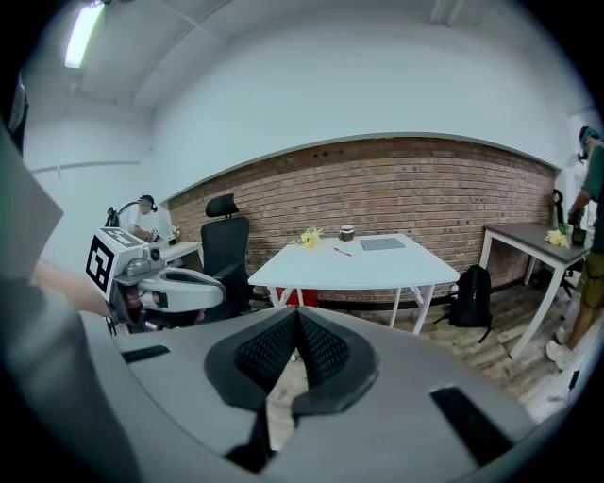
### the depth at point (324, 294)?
1306 mm

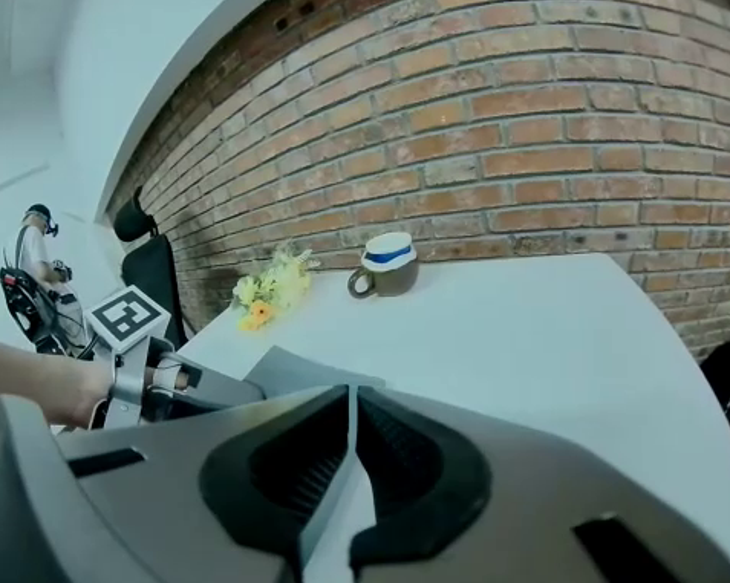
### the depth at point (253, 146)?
549 mm

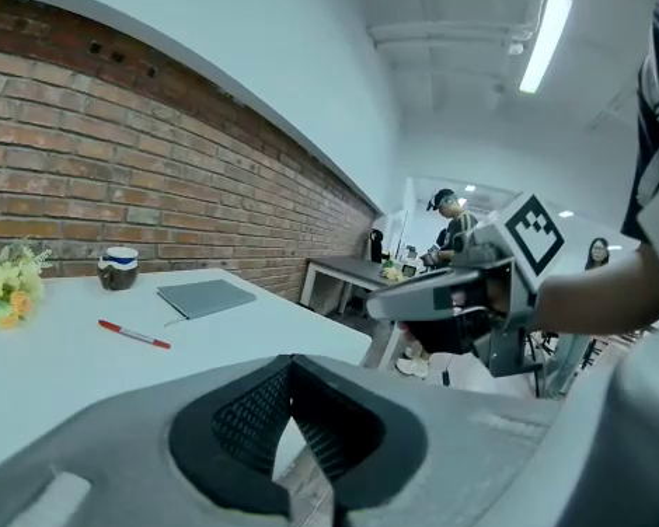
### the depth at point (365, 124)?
1620 mm

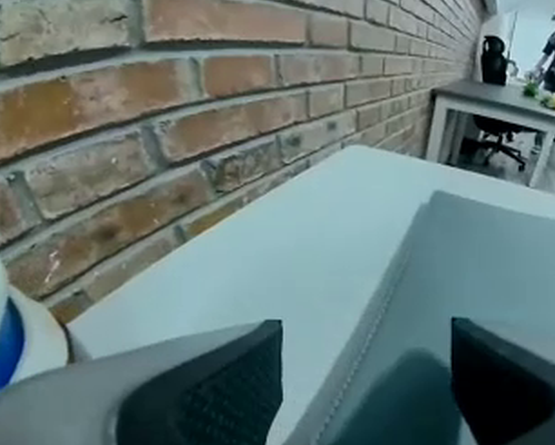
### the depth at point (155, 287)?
177 mm

